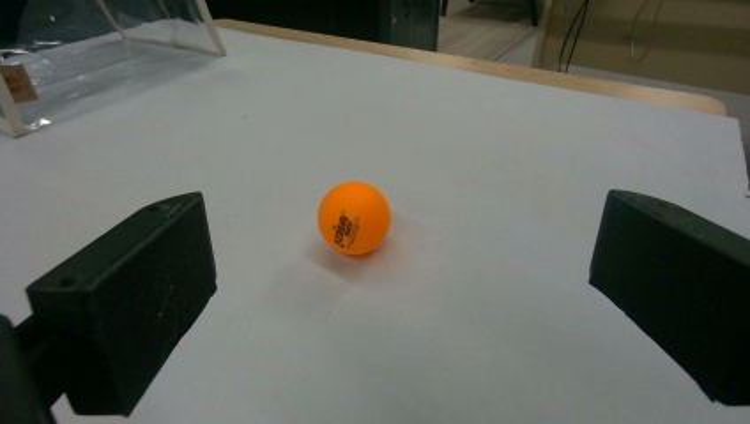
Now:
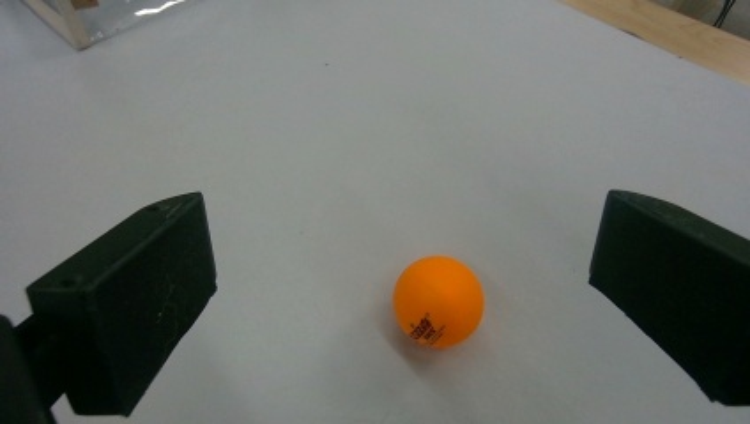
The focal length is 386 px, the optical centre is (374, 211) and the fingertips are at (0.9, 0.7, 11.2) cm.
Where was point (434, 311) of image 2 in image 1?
[348, 208]
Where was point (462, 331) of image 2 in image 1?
[376, 230]
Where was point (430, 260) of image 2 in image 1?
[342, 185]
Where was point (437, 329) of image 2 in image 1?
[353, 221]
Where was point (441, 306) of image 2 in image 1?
[353, 205]
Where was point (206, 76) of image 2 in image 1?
[140, 137]
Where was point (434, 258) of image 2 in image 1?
[345, 183]
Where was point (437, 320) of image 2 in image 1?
[352, 214]
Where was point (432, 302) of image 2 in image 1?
[345, 204]
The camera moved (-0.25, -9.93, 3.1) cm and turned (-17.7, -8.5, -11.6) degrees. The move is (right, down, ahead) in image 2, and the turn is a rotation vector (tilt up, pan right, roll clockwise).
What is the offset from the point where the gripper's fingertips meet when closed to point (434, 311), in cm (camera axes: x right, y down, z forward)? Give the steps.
Same point in image 1: (348, 208)
Lens distortion: small
Without the rotation = (348, 208) rotated by (17.7, 8.5, 11.6) degrees = (419, 85)
Shift in y = 85 - 311 = -226 px
Pixels from centre = 85 - 211 = -126 px
Depth = (focal length × move down - pixels from centre × move ahead) / shift = (386 × (-9.93) - (-126) × 3.1) / (-226) = (-3832.98 - (-390.6)) / (-226) = -3442.38 / (-226) = 15.2 cm
Right of the camera = (x - centre x) × depth / focal length = (434 - 374) × 15.2 / 386 = 2.4 cm
Down from the camera = (y - centre y) × depth / focal length = (311 - 211) × 15.2 / 386 = 3.9 cm
From the fingertips = (right, down, depth) - fingertips = (2.4, 3.9, 15.2) - (0.9, 0.7, 11.2) = (1.5, 3.2, 4.0) cm
Between the fingers? no
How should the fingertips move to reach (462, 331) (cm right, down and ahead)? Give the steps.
Same point in image 1: (376, 230)
Lens distortion: small
Without the rotation = (376, 230) rotated by (17.7, 8.5, 11.6) degrees = (443, 115)
Shift in y = 115 - 331 = -216 px
Pixels from centre = 115 - 211 = -96 px
Depth = (focal length × move down - pixels from centre × move ahead) / shift = (386 × (-9.93) - (-96) × 3.1) / (-216) = (-3832.98 - (-297.6)) / (-216) = -3535.38 / (-216) = 16.4 cm
Right of the camera = (x - centre x) × depth / focal length = (462 - 374) × 16.4 / 386 = 3.7 cm
Down from the camera = (y - centre y) × depth / focal length = (331 - 211) × 16.4 / 386 = 5.1 cm
From the fingertips = (right, down, depth) - fingertips = (3.7, 5.1, 16.4) - (0.9, 0.7, 11.2) = (2.8, 4.4, 5.2) cm
Between the fingers? no
